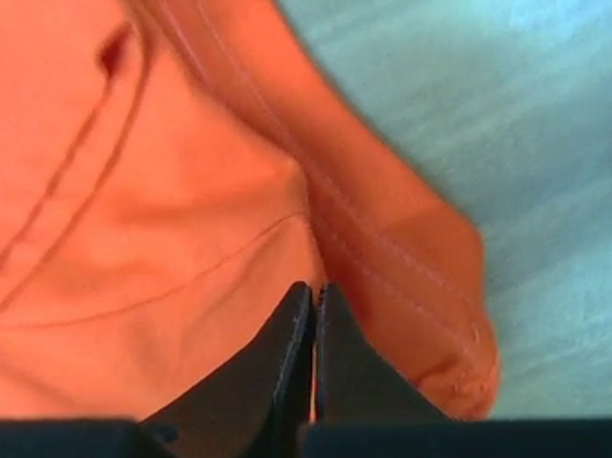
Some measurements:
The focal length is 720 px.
**sideways move needed to align with the orange t-shirt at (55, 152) in cm?**
left by 6.9

**Estimate how much forward motion is left before the fingertips draw level with the orange t-shirt. Give it in cm.**
5.1

